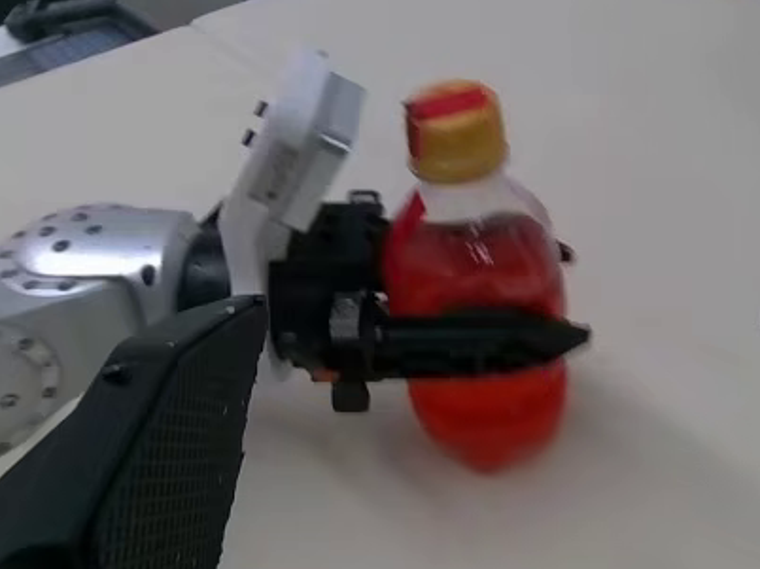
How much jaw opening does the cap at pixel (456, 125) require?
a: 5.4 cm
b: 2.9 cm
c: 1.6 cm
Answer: b
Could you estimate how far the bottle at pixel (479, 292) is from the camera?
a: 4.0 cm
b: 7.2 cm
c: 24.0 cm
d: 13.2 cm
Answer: c
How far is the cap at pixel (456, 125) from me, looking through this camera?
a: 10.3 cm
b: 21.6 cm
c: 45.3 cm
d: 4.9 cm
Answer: b
